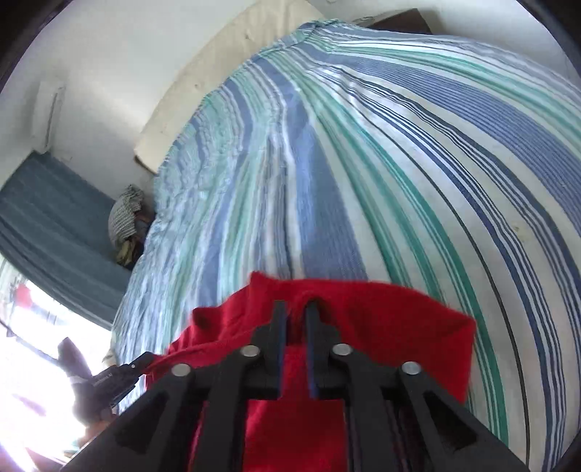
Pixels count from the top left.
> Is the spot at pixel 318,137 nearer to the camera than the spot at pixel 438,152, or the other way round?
spot at pixel 438,152
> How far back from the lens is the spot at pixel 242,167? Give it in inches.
20.2
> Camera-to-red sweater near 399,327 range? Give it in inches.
4.4
